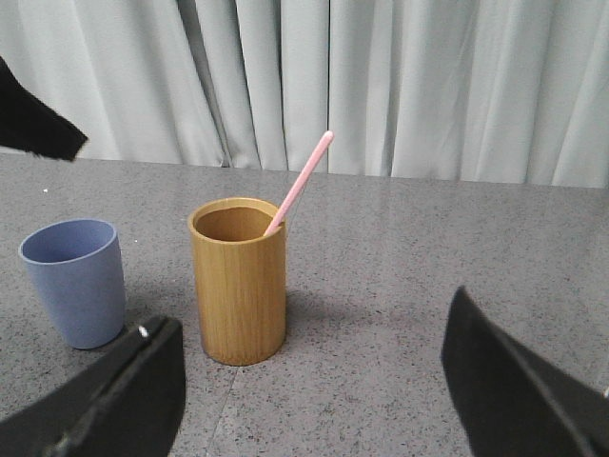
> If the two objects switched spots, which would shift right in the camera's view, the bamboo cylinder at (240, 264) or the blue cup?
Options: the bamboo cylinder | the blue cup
the blue cup
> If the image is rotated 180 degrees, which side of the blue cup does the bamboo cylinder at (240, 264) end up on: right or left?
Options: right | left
left
